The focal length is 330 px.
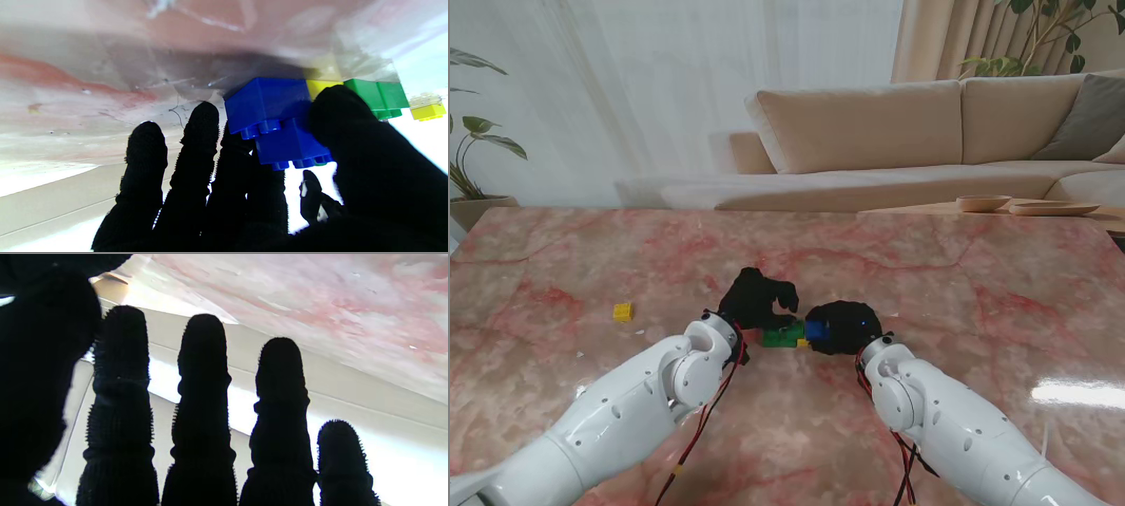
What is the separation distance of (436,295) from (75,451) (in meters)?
0.49

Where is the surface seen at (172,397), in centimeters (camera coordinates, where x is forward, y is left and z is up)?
(47.8, 7.7, -2.5)

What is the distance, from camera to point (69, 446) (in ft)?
1.65

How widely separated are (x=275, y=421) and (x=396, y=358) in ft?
0.69

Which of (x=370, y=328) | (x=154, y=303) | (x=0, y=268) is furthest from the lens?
(x=154, y=303)

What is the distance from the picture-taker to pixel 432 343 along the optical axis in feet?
0.77

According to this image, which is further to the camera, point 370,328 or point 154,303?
point 154,303

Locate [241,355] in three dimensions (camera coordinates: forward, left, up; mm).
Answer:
(453, -22, 34)

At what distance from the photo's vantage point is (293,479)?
0.417 ft

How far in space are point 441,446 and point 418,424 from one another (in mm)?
29

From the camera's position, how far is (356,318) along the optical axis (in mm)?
252

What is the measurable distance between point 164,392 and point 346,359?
25.1 centimetres

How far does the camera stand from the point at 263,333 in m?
0.45

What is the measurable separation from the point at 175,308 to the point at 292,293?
295 millimetres

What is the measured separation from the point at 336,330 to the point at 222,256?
0.407ft

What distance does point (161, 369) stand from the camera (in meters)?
0.50

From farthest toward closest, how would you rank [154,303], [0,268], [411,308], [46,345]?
1. [154,303]
2. [411,308]
3. [0,268]
4. [46,345]

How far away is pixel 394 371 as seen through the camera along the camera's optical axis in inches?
13.47

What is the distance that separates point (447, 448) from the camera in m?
0.37

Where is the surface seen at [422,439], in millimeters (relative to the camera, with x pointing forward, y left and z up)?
(377, -206, -61)

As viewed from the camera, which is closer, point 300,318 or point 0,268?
point 0,268

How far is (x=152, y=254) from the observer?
0.32 metres

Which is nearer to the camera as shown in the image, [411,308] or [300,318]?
[411,308]
